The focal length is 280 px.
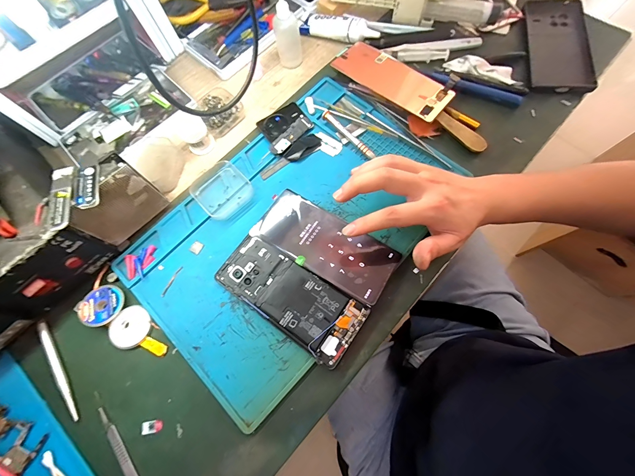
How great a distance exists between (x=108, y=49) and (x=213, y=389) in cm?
52.5

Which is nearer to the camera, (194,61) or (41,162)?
(41,162)

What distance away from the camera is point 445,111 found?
36.4 centimetres

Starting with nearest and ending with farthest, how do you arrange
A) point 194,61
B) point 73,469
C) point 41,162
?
point 73,469
point 41,162
point 194,61

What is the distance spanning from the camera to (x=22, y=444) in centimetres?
27.4

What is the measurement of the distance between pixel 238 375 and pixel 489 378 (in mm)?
291

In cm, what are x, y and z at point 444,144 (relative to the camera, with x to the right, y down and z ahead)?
(16.2, -12.0, 35.6)

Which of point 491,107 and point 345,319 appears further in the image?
point 491,107

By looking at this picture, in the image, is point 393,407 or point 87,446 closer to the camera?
point 87,446

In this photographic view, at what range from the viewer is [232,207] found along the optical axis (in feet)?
1.124

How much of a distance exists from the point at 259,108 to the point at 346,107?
0.125 metres

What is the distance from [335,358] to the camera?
280 mm

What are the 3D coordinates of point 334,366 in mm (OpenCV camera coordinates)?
(17, 129, 277)

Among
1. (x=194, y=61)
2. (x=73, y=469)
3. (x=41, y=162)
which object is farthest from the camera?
(x=194, y=61)

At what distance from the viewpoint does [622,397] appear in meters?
0.237

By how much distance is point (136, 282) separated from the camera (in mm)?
321

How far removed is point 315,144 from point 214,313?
242 millimetres

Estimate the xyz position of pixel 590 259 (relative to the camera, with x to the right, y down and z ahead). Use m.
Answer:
(0.887, 0.069, 0.903)

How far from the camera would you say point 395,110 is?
1.207 ft

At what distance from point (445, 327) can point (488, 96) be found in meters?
0.386

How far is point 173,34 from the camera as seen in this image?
412 mm

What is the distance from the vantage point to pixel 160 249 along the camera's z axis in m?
0.333

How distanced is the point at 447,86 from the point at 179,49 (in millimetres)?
401
